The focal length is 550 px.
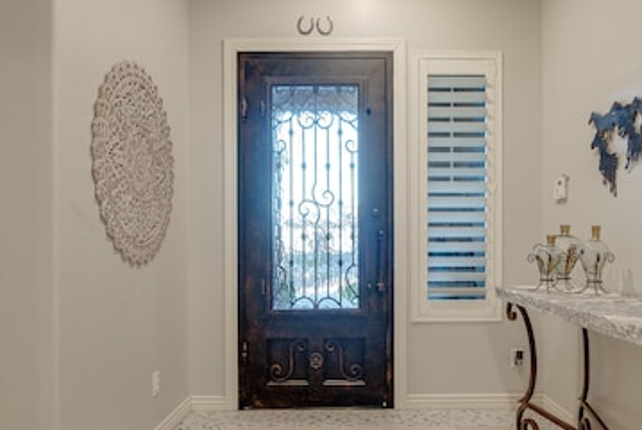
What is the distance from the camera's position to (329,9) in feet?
11.8

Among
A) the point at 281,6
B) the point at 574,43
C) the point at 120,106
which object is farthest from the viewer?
the point at 281,6

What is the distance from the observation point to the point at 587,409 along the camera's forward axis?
2.51m

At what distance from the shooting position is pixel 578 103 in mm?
3024

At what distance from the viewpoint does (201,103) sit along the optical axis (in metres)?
3.63

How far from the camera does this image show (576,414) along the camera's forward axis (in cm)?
279

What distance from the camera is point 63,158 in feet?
6.71

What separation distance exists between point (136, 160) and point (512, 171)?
227cm

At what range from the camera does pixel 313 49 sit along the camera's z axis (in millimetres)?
3571

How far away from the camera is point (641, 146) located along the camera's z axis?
2.34m

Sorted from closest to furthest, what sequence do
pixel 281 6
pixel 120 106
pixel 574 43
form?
1. pixel 120 106
2. pixel 574 43
3. pixel 281 6

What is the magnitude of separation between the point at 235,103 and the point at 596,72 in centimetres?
210

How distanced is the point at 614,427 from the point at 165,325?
2.37 m

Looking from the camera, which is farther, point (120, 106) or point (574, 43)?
point (574, 43)

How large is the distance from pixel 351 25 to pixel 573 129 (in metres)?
1.51

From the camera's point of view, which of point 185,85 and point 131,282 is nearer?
point 131,282

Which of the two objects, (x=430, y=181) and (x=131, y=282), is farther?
(x=430, y=181)

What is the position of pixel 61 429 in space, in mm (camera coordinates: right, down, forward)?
(-929, 772, 1958)

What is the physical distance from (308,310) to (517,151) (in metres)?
1.70

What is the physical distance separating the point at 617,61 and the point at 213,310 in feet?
8.71

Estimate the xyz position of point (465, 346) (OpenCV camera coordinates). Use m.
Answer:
(0.94, 0.86, 3.45)

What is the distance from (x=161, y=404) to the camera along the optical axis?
2984mm

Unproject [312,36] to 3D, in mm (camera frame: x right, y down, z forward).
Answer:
(-48, -1113, 3595)
